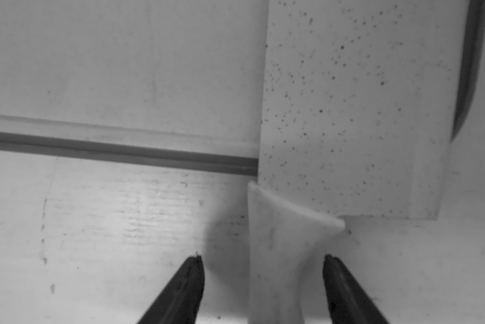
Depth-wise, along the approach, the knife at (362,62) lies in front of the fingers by 2.3 cm.
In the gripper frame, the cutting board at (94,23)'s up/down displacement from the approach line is 8.0 cm up.
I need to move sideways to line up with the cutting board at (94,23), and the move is 6.0 cm left.
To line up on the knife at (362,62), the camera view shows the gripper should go up.
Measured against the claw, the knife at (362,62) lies right.
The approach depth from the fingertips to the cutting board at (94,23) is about 3.4 cm.
